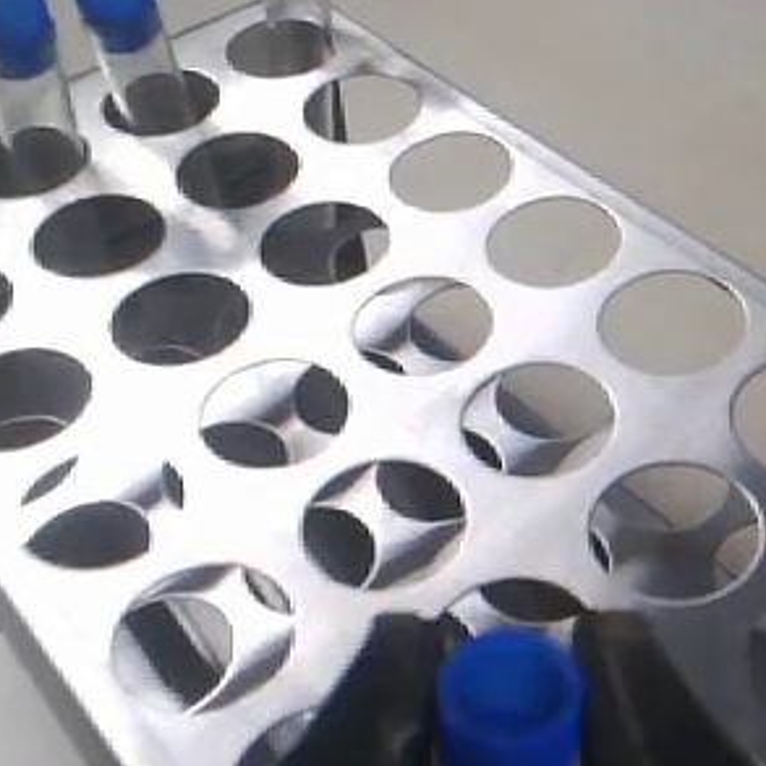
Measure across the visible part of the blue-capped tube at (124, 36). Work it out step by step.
Actual span ≈ 1.1 cm
Edge pixels: (94, 48), (160, 24)
Apparent span = √((160 - 94)² + (48 - 24)²) = 70 px
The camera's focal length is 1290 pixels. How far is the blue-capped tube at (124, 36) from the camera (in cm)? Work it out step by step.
Distance from the camera = focal length × actual span / apparent span = 1290 × 1.1 / 70 = 20.3 cm
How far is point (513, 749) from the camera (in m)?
0.10
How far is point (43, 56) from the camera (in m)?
0.20
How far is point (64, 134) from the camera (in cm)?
22.1
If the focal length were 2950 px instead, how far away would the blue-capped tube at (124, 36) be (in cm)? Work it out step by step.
Distance from the camera = focal length × actual span / apparent span = 2950 × 1.1 / 70 = 46.4 cm
